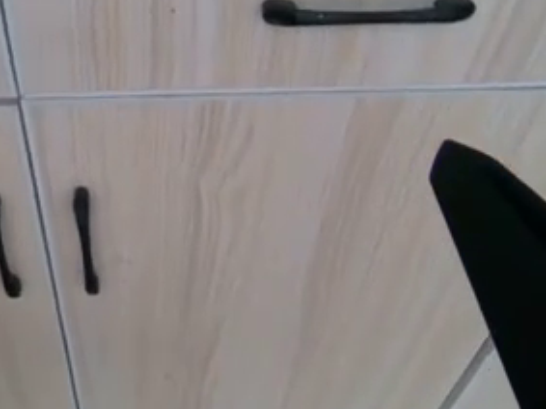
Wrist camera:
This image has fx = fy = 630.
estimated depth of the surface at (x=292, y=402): 0.812 metres
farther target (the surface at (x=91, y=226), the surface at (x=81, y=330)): The surface at (x=81, y=330)
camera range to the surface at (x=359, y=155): 0.519 metres
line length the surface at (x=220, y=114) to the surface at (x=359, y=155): 0.124 metres
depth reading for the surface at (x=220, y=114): 0.458 metres
